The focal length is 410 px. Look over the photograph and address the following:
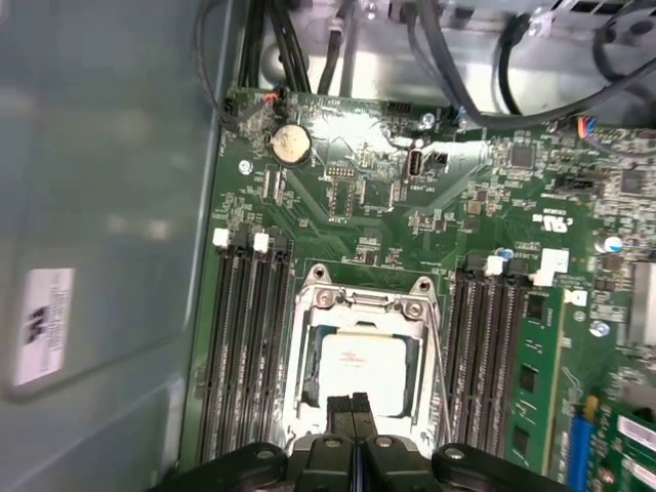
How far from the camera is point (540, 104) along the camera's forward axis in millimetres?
228

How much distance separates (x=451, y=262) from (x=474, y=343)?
4.3cm

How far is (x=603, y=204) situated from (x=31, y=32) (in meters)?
0.246

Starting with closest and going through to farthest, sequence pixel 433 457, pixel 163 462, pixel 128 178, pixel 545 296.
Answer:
pixel 433 457, pixel 128 178, pixel 545 296, pixel 163 462

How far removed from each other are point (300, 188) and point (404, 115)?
0.067 metres

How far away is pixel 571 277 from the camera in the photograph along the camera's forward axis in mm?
211

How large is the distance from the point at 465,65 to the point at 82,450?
25.5 cm

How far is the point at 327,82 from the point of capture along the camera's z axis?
0.234 metres

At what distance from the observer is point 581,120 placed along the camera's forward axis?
0.197 m

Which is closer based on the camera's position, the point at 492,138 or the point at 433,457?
the point at 433,457

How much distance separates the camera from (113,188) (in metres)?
0.134

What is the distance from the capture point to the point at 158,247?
0.172 m

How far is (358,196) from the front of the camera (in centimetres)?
21.7

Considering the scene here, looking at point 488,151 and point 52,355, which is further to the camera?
point 488,151

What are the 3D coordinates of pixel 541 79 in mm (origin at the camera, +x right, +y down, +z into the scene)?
(123, -97, 229)

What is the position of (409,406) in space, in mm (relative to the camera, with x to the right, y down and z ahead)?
(43, 80, 207)

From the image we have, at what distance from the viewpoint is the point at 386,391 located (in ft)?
0.671

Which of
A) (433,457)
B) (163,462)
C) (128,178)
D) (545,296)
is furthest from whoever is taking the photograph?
(163,462)

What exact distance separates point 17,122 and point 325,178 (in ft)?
0.474

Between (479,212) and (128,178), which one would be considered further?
(479,212)

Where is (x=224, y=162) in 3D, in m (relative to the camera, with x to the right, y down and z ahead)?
(-0.055, -0.048, 0.221)

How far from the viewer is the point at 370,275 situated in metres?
0.215

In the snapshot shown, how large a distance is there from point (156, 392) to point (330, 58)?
200 mm
